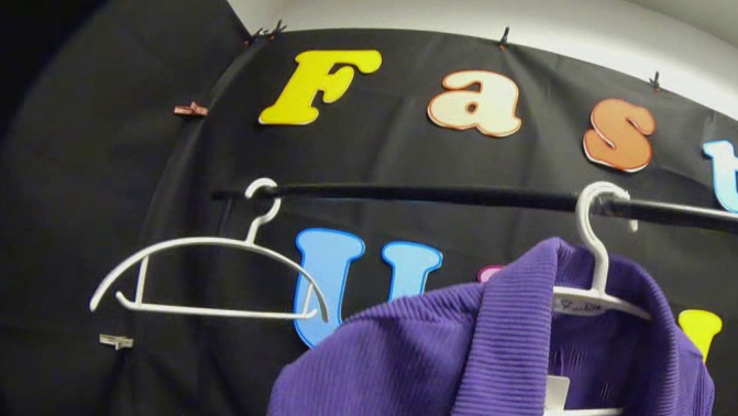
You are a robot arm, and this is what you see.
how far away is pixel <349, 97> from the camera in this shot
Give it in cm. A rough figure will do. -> Approximately 92 centimeters
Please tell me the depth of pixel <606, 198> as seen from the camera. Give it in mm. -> Approximately 199 millimeters
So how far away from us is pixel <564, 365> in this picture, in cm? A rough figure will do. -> Approximately 19 centimeters
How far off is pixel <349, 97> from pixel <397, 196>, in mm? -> Approximately 697 millimeters
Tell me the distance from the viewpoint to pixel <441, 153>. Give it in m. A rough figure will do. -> Approximately 0.78 meters
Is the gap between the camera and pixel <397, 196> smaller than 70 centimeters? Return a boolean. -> True
